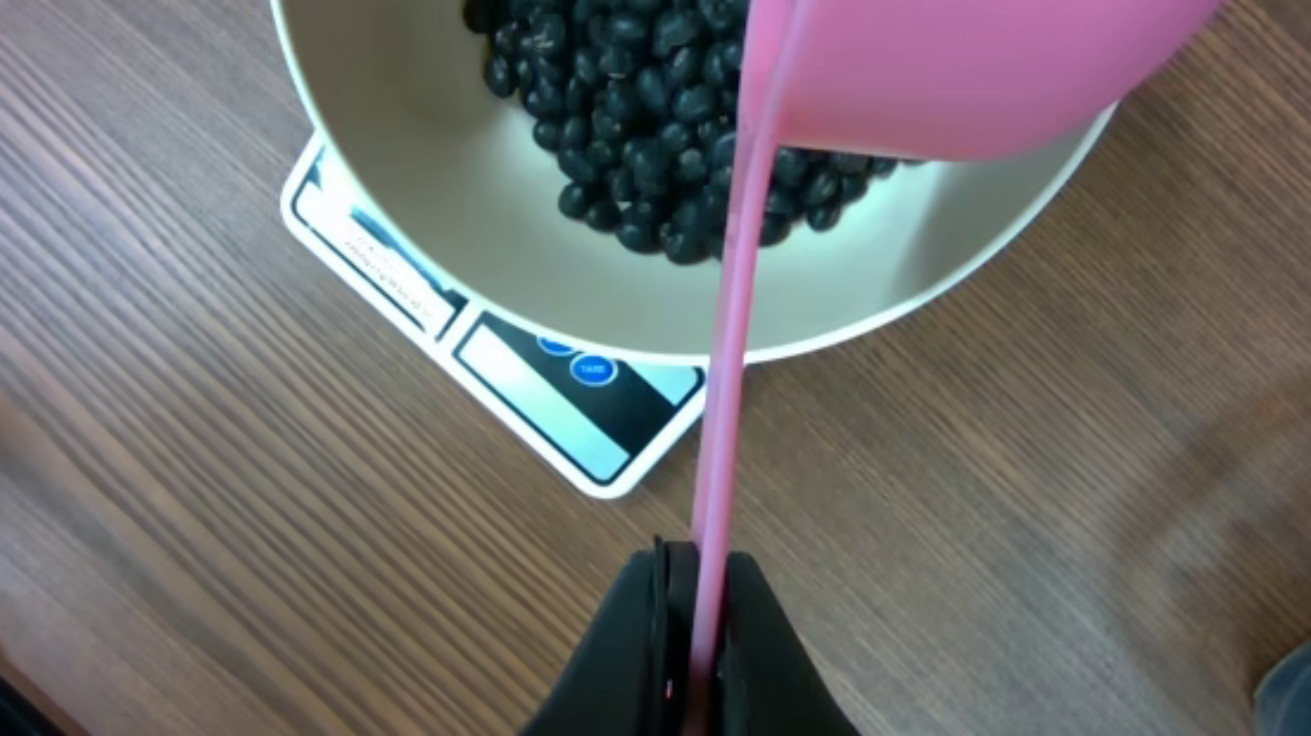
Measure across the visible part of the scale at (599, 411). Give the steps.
Real size ~ 15.1 cm
Edge pixels: (281, 208), (669, 448)
Size in the image = sqrt((669 - 281)**2 + (448 - 208)**2) = 456 px
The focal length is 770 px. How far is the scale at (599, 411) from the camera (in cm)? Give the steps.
Distance = focal length * real size / size in the image = 770 * 15.1 / 456 = 25.5 cm
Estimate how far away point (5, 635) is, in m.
0.33
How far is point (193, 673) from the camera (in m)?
0.31
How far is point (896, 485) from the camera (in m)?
0.25
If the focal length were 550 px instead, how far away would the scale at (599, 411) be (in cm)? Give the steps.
Distance = focal length * real size / size in the image = 550 * 15.1 / 456 = 18.2 cm
